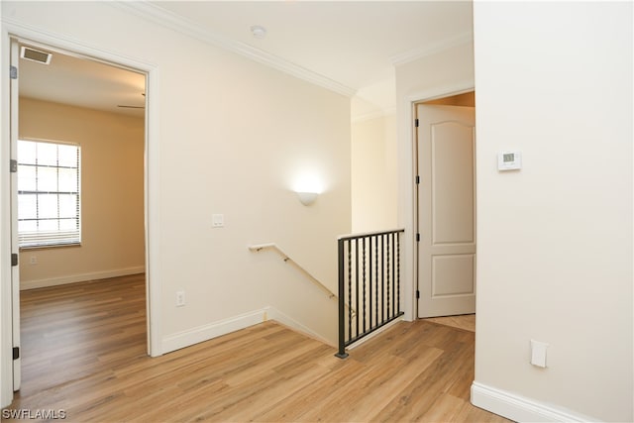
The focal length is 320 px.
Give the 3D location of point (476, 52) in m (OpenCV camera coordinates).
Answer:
(0.95, -0.94, 1.92)

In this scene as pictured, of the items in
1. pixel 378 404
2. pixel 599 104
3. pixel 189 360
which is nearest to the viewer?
pixel 599 104

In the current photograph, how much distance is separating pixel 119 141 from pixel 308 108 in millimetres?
3824

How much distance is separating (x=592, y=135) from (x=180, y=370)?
2.94 m

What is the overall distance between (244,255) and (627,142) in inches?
114

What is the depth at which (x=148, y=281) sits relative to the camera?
2643 millimetres

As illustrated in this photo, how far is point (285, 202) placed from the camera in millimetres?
3689

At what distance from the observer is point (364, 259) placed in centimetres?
298

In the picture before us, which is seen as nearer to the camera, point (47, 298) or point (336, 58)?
point (336, 58)

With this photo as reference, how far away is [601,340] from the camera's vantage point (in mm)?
1591

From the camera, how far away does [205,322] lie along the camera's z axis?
2959mm

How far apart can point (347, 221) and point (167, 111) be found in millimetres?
2657

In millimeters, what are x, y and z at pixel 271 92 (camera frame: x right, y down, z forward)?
(-491, -1296, 3525)

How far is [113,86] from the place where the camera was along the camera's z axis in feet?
14.2

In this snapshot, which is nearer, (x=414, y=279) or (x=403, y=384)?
(x=403, y=384)

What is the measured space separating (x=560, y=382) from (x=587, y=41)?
1750 mm

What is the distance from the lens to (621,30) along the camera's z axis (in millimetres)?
1513

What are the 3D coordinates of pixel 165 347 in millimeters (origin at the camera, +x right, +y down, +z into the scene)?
(-1252, 1125, 2680)

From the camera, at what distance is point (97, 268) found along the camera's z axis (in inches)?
217

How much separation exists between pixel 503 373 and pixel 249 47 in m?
3.38

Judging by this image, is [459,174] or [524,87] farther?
[459,174]

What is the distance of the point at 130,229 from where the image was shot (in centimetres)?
588

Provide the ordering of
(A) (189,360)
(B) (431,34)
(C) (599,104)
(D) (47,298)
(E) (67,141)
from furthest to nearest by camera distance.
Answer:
1. (E) (67,141)
2. (D) (47,298)
3. (B) (431,34)
4. (A) (189,360)
5. (C) (599,104)
